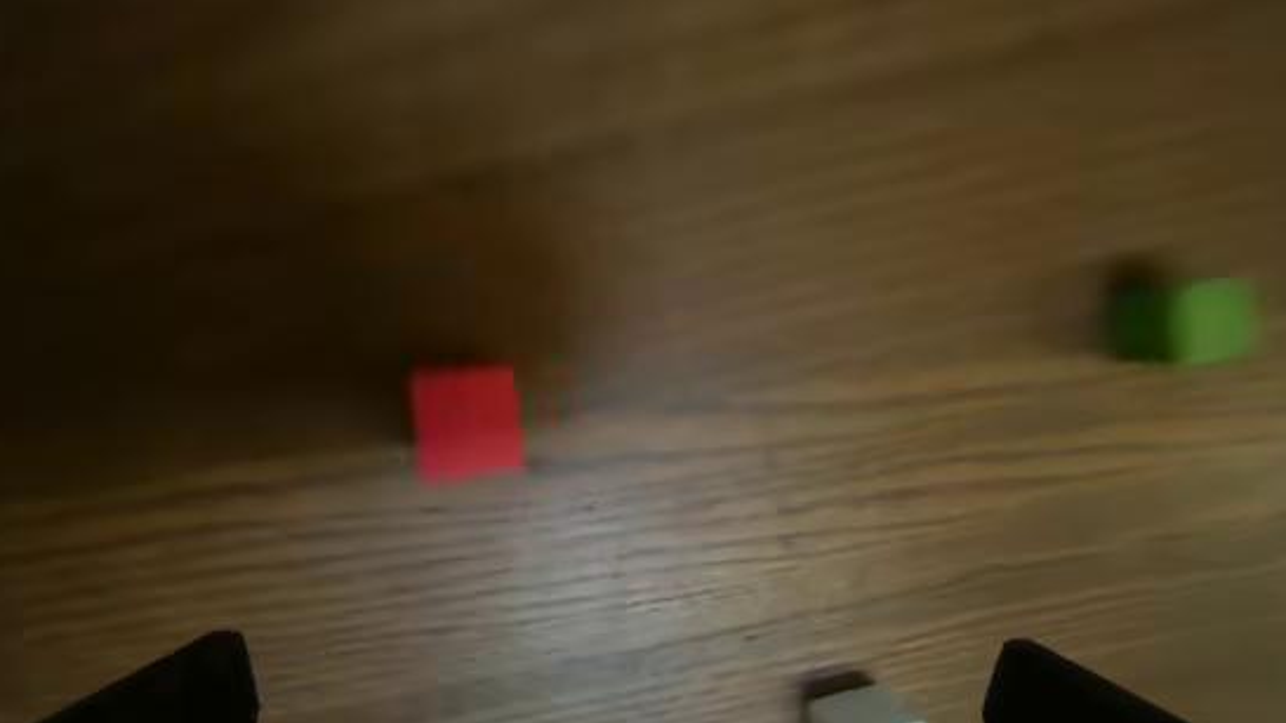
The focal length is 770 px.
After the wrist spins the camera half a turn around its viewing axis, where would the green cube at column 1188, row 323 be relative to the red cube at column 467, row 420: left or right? left
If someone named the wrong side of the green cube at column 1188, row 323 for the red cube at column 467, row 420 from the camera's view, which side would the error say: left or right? right
